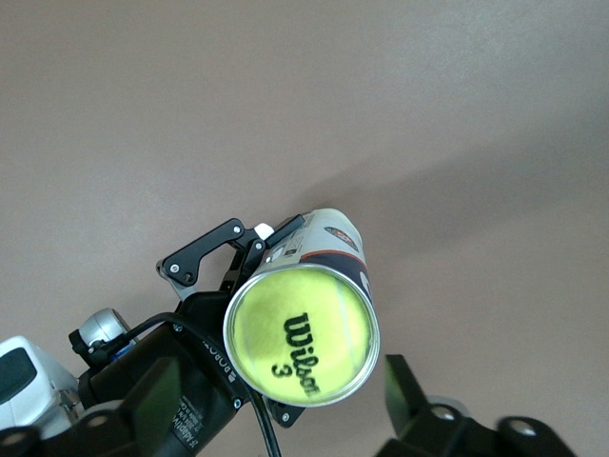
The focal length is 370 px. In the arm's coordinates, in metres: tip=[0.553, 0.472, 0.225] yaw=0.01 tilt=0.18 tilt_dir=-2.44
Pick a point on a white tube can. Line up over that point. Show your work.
White tube can: pixel (335, 239)
Where the gripper would land: (284, 357)
Error right in the image: about 0.019 m
Error up in the image: about 0.043 m
Image right, in the arm's axes = (cos(yaw), sin(yaw)) = (cos(0.01), sin(0.01)) = (1.000, 0.010)
Image up, in the arm's axes = (-sin(yaw), cos(yaw)) = (-0.010, 1.000)
Move = error right * image right + error up * image up = 0.019 * (1.000, 0.010) + 0.043 * (-0.010, 1.000) = (0.019, 0.043) m
Target = tip + move = (0.553, 0.472) + (0.019, 0.043) = (0.572, 0.515) m
Length of the move = sqrt(0.019^2 + 0.043^2) = 0.047 m
Already lined up (within 0.02 m)? 0.047 >= 0.02, so no
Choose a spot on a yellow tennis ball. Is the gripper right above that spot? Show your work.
Yellow tennis ball: pixel (303, 333)
Where the gripper would land: (284, 357)
Error right in the image: about 0.008 m
Error up in the image: about 0.012 m
Image right, in the arm's axes = (cos(yaw), sin(yaw)) = (cos(0.01), sin(0.01)) = (1.000, 0.010)
Image up, in the arm's axes = (-sin(yaw), cos(yaw)) = (-0.010, 1.000)
Move = error right * image right + error up * image up = 0.008 * (1.000, 0.010) + 0.012 * (-0.010, 1.000) = (0.008, 0.012) m
Target = tip + move = (0.553, 0.472) + (0.008, 0.012) = (0.561, 0.484) m
Length of the move = sqrt(0.008^2 + 0.012^2) = 0.014 m
Lined up (within 0.02 m)? 0.014 < 0.02, so yes
